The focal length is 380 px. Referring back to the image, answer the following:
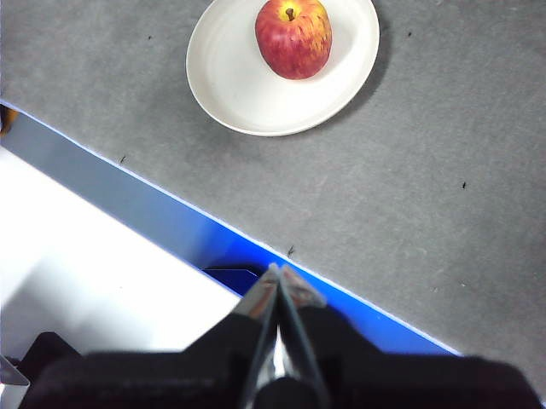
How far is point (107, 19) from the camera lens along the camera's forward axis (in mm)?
488

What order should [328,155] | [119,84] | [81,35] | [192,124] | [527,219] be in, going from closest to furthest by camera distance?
[527,219] → [328,155] → [192,124] → [119,84] → [81,35]

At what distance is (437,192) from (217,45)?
28.1 centimetres

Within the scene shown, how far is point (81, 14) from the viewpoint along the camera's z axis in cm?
50.2

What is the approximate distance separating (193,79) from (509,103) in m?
0.310

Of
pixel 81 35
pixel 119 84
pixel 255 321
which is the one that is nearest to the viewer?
pixel 255 321

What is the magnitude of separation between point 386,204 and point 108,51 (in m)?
0.379

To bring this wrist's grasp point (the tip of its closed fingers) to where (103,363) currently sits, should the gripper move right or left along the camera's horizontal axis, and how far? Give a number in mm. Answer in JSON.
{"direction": "left", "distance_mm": 25}

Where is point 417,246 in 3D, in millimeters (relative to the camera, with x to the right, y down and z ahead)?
(118, 37, 330)

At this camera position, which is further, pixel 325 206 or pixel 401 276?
pixel 325 206

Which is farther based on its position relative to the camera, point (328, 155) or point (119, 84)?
point (119, 84)

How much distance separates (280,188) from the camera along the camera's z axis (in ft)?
1.230

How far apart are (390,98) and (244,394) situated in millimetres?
349

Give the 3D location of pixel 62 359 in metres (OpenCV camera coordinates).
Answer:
(-0.219, 0.158, 0.390)

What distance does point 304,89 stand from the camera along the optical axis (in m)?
0.393

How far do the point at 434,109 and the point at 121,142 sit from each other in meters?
0.329

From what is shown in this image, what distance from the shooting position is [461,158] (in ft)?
1.117

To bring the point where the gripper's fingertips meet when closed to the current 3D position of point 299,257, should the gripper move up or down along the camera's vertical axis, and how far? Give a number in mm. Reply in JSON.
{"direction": "down", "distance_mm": 24}

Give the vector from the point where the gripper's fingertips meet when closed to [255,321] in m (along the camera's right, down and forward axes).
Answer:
(-0.006, 0.002, -0.042)

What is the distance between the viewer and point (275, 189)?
0.376 m

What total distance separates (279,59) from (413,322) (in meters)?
0.259

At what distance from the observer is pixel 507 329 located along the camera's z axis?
0.979 feet

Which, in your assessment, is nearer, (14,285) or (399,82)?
(399,82)

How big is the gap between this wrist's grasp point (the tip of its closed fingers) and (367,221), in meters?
0.227

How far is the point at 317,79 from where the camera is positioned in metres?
0.392

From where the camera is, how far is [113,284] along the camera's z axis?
391 mm

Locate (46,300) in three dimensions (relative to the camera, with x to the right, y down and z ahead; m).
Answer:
(-0.245, 0.102, 0.405)
